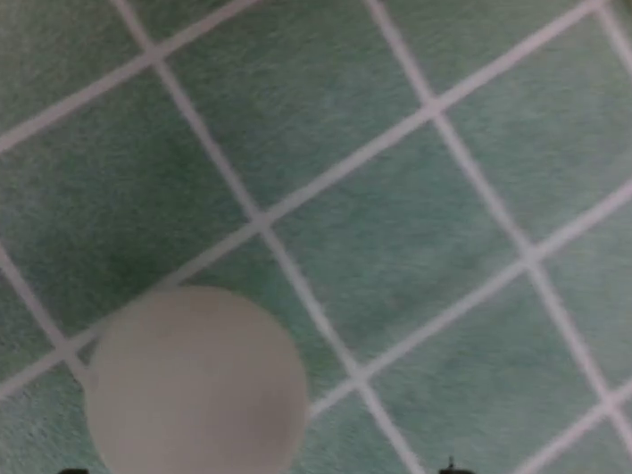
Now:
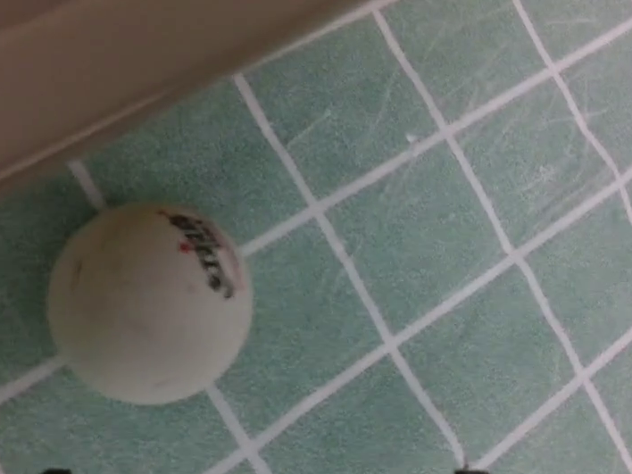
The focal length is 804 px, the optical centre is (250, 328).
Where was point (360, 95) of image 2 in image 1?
out of view
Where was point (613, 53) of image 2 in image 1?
out of view
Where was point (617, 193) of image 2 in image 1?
out of view
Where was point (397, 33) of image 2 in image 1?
out of view
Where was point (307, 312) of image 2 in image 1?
out of view
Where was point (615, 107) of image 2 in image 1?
out of view
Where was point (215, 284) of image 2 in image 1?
out of view
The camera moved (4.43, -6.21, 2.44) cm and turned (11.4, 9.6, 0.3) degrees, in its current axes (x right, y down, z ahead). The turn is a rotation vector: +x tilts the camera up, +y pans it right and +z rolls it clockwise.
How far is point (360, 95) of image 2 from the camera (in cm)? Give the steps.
Same point in image 1: out of view, so can't triangulate
Depth ~ 21.7 cm
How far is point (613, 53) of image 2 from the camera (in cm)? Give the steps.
Same point in image 1: out of view, so can't triangulate
Depth ~ 26.3 cm
